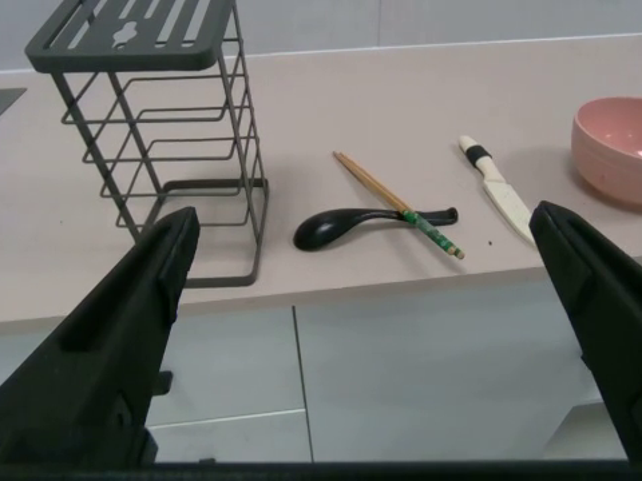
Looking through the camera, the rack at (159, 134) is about 59.9 centimeters away.
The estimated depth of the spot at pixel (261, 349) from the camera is 44.6 centimeters.
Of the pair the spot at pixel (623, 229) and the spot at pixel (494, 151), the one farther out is the spot at pixel (494, 151).
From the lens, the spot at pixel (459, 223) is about 43.8 centimeters away.
